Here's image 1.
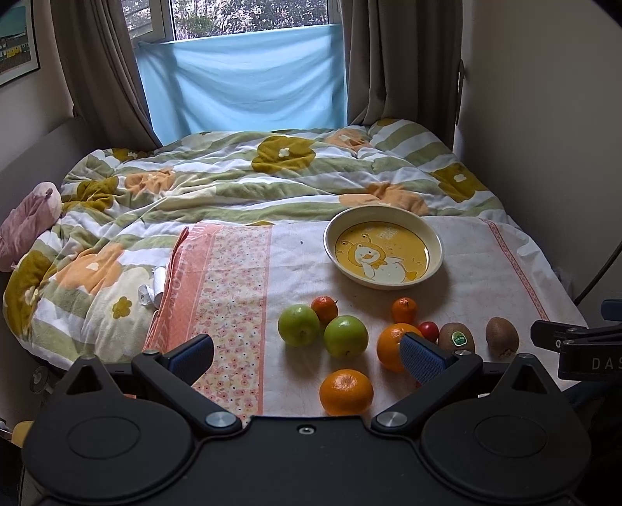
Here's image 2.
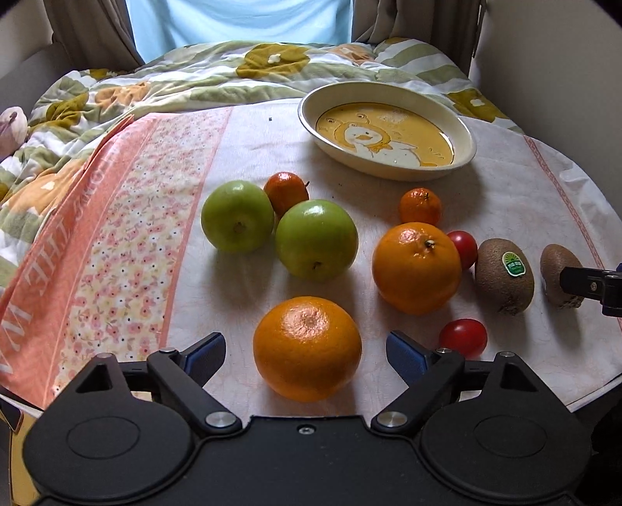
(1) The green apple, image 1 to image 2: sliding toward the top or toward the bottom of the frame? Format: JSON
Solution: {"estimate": "toward the top"}
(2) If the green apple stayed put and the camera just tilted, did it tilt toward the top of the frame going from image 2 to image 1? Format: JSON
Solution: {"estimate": "yes"}
